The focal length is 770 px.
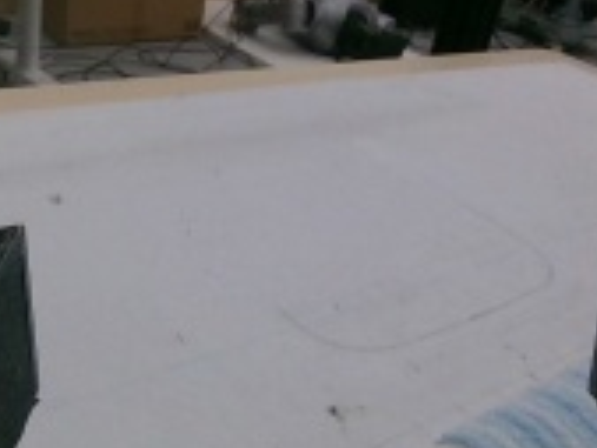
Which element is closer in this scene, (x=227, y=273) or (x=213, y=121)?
(x=227, y=273)

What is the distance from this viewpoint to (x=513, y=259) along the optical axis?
0.36 meters

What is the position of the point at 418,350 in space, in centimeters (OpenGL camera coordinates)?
(4.3, -4.6, -28.1)

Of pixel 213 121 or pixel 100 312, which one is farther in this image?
pixel 213 121

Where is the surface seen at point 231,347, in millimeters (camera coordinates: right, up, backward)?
(-23, -42, -260)

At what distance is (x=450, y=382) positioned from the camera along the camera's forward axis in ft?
0.88

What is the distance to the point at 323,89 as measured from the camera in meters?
0.51

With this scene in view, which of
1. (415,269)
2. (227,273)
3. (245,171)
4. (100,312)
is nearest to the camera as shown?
(100,312)

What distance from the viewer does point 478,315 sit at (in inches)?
12.20

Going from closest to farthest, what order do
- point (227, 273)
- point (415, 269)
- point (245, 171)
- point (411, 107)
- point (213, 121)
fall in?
point (227, 273) → point (415, 269) → point (245, 171) → point (213, 121) → point (411, 107)

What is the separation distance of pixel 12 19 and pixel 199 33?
24.55 inches

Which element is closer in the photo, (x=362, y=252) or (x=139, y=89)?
(x=362, y=252)

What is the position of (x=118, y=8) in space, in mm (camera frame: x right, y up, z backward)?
(-563, 669, -2357)

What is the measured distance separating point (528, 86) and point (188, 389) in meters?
0.46

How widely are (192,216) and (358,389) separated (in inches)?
4.60

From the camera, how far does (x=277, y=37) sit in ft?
8.62

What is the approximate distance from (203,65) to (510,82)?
1831 mm

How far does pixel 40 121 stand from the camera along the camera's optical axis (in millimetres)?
385

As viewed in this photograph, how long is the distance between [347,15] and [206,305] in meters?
2.34

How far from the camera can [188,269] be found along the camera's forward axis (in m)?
0.30

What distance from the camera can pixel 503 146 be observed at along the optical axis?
0.48 meters

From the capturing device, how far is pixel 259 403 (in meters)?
0.24

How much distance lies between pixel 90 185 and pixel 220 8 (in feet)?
8.29
